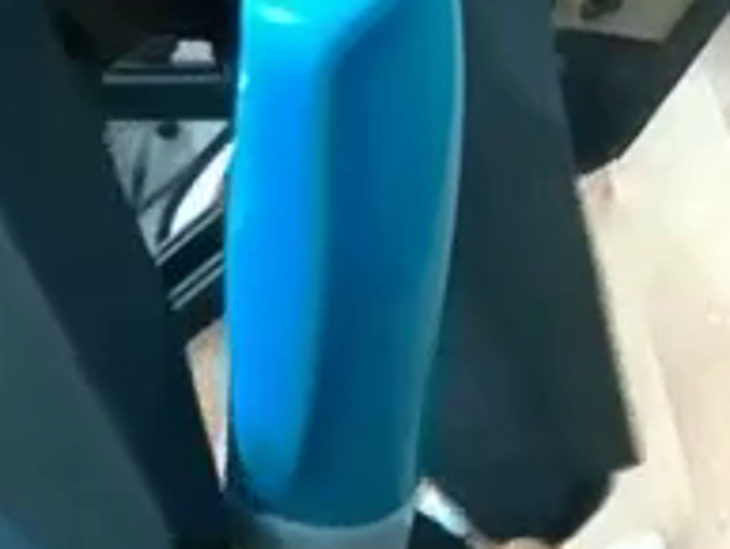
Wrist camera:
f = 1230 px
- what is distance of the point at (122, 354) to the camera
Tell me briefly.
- It's about 3.0 in away.
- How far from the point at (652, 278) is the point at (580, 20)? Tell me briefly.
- Straight line: 9.9 in.
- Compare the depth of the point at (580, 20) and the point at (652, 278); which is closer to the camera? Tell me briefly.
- The point at (580, 20), I think.
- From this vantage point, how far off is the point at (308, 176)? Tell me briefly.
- It's 2.4 in away.
